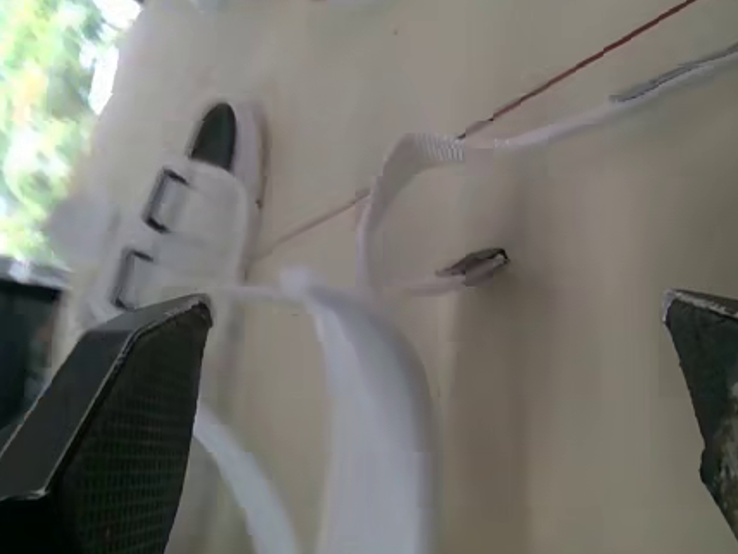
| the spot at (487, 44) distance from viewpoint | 23 cm |
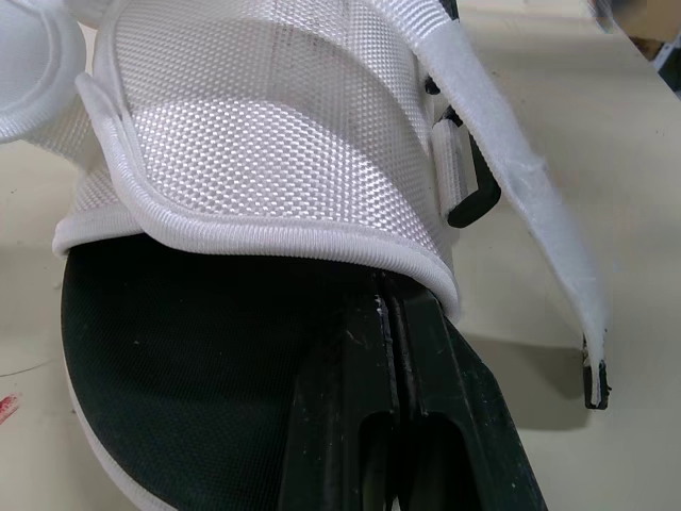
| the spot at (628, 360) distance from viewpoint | 12 cm |
